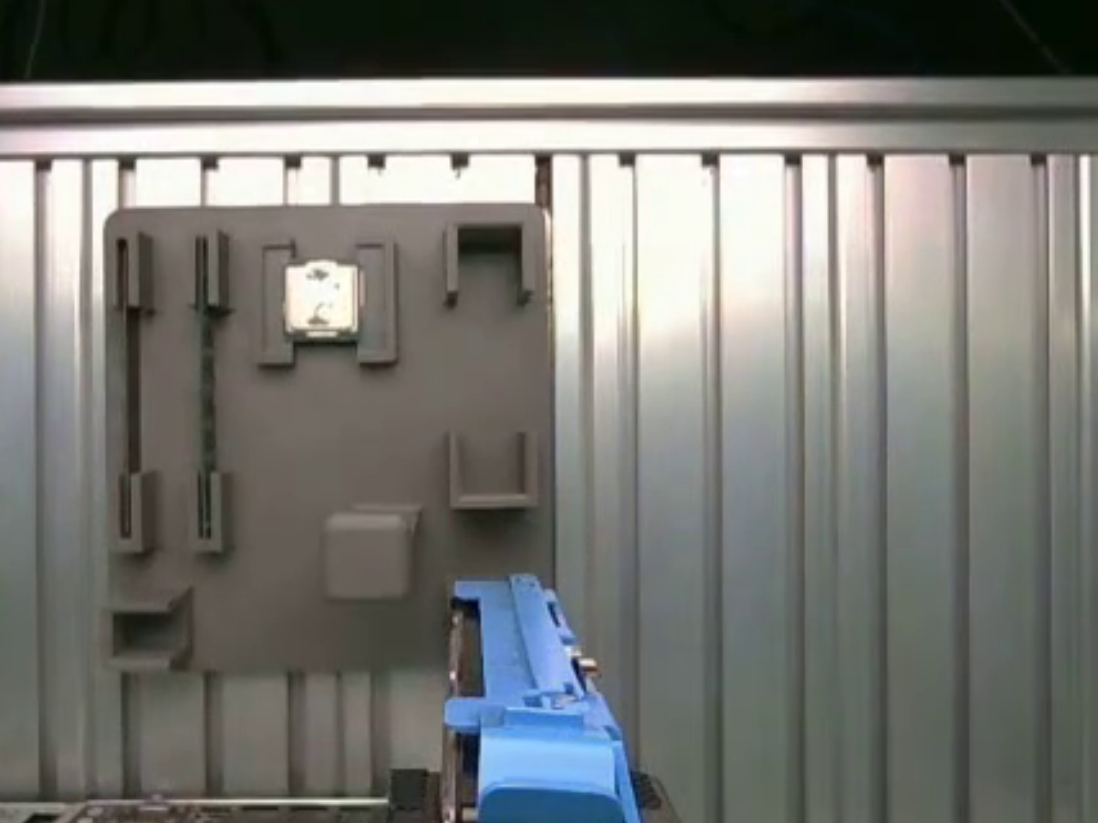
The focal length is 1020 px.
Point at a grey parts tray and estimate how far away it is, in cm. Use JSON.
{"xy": [335, 374], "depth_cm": 47.0}
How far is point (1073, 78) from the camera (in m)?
0.483
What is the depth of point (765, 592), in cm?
48.3
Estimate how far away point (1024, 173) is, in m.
0.485
